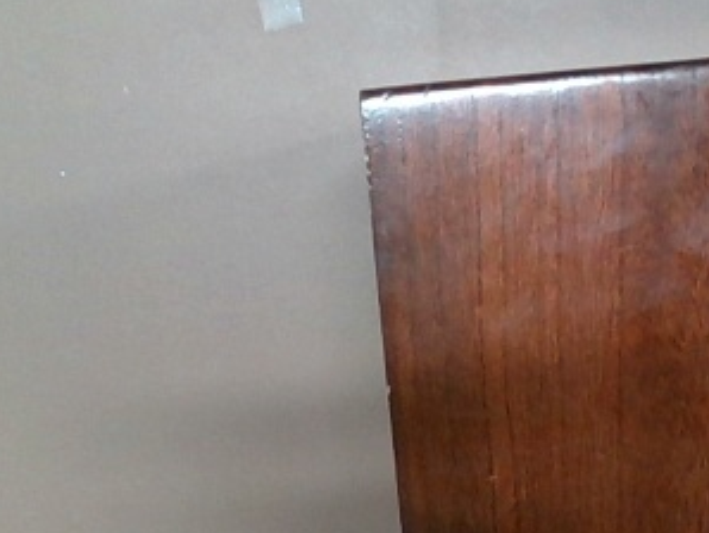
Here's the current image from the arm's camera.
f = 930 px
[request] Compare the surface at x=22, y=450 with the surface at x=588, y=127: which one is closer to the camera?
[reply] Going with the surface at x=588, y=127.
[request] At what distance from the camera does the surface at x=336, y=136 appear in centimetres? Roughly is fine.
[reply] It's about 55 centimetres away.
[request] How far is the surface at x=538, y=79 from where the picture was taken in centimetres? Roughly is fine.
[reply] 34 centimetres from the camera.
